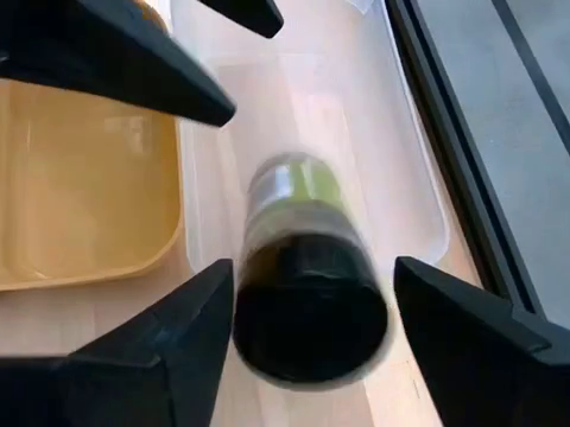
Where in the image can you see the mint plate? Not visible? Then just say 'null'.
null
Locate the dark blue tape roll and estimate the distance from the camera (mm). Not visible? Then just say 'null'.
null
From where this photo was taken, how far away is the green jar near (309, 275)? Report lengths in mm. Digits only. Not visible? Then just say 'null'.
99
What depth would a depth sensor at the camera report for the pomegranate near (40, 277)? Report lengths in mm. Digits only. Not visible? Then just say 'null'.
null
